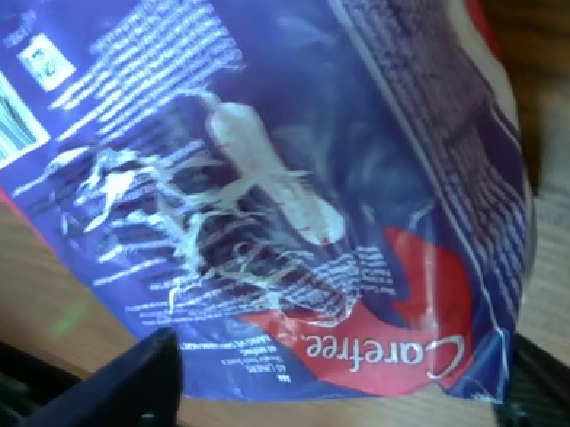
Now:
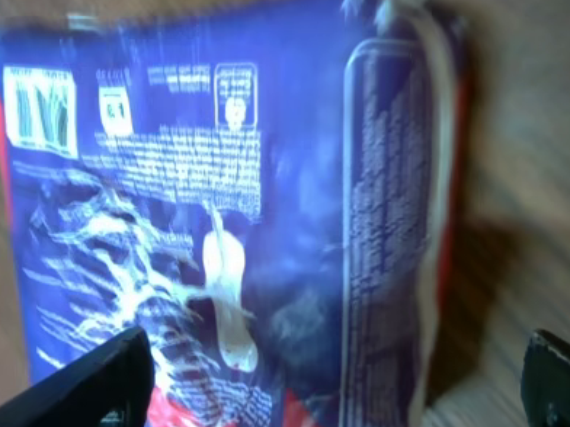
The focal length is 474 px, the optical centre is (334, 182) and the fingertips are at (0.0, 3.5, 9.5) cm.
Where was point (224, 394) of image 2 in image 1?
[334, 277]
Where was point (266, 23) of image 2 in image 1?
out of view
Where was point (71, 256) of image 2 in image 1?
[114, 238]
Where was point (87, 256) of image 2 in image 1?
[126, 228]
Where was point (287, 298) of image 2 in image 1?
[321, 125]
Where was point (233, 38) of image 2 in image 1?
out of view
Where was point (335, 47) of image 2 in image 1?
out of view
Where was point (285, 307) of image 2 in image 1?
[325, 137]
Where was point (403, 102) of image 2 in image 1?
out of view
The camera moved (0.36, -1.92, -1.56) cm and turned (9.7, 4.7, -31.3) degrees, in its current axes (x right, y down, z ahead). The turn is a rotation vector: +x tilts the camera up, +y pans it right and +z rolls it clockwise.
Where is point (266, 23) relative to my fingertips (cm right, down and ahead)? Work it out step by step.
Same point in image 1: out of view, so can't triangulate
Estimated depth ≈ 8.5 cm
Right of the camera = (x - centre x) × depth / focal length = (266 - 334) × 8.5 / 474 = -1.2 cm
Down from the camera = (y - centre y) × depth / focal length = (23 - 182) × 8.5 / 474 = -2.9 cm
Offset = (right, down, depth) - fingertips = (-1.2, -2.9, 8.5) - (0.0, 3.5, 9.5) = (-1.2, -6.4, -1.0) cm
Between the fingers? no
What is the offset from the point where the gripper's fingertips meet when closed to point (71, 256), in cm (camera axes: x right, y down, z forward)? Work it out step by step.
Same point in image 1: (114, 238)
Lens distortion: small
Without the rotation = (114, 238) rotated by (-9.7, -4.7, 31.3) degrees = (44, 179)
Parallax in y = 179 - 256 = -77 px
Pixels from centre = 179 - 182 = -3 px
Depth = (focal length × move down - pixels from centre × move ahead) / parallax = (474 × (-1.92) - (-3) × (-1.56)) / (-77) = (-910.08 - 4.68) / (-77) = -914.76 / (-77) = 11.9 cm
Right of the camera = (x - centre x) × depth / focal length = (71 - 334) × 11.9 / 474 = -6.6 cm
Down from the camera = (y - centre y) × depth / focal length = (256 - 182) × 11.9 / 474 = 1.9 cm
Offset = (right, down, depth) - fingertips = (-6.6, 1.9, 11.9) - (0.0, 3.5, 9.5) = (-6.6, -1.6, 2.4) cm
Between the fingers? no
